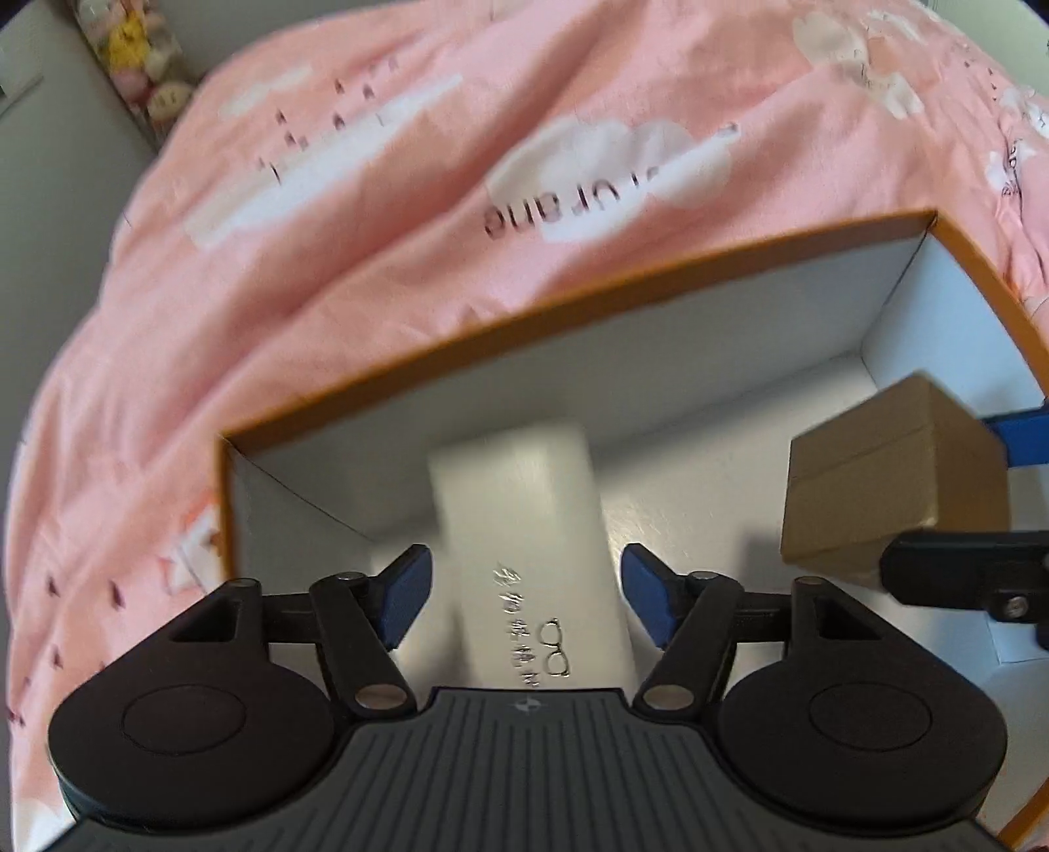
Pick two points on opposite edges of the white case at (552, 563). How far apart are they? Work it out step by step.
Real size ≈ 5.3 cm
Opposite edges: (453, 577), (610, 555)
Size in pixels = √((610 − 453)² + (577 − 555)²) = 159 px
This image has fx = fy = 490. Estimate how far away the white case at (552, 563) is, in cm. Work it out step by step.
Depth = focal length × real size / size in pixels = 490 × 5.3 / 159 = 16.3 cm
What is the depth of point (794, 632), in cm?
6.7
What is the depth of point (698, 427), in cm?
19.8
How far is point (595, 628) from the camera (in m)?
0.145
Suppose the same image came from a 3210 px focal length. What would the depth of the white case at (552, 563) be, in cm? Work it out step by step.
Depth = focal length × real size / size in pixels = 3210 × 5.3 / 159 = 107.0 cm
